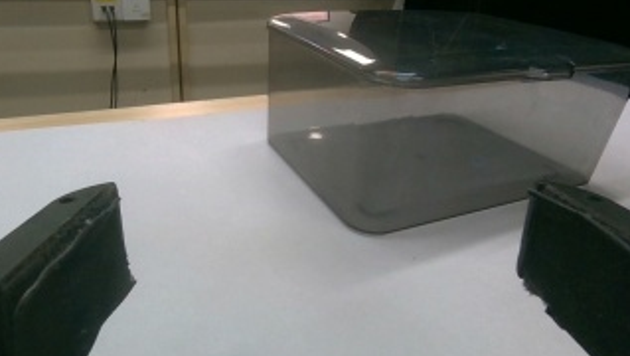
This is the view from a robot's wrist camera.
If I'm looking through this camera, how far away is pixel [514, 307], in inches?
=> Approx. 8.9 in.
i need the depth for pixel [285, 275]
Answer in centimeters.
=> Approx. 22.9 cm.
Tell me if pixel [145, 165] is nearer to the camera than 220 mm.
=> No.
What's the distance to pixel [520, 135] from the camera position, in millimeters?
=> Approx. 282 mm.
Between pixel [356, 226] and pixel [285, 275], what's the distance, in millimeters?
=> Approx. 60 mm.
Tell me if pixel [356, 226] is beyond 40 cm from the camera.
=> No.
